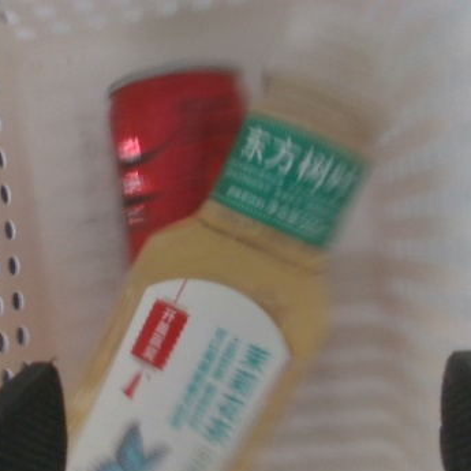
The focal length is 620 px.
Question: If the picture were flipped upside down, would the yellow-drink bottle at pixel (219, 340) be above the slim red can at pixel (163, 150)?
Answer: Yes

Question: Moving sideways, through which edge could the slim red can at pixel (163, 150) leave the frame only after the longer trip: right or left?
Answer: Right

